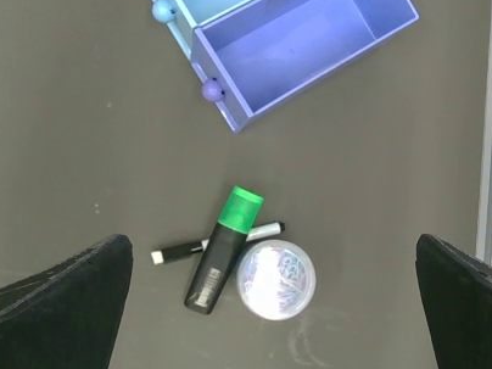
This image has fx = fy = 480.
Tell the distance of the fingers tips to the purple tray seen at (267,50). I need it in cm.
31 cm
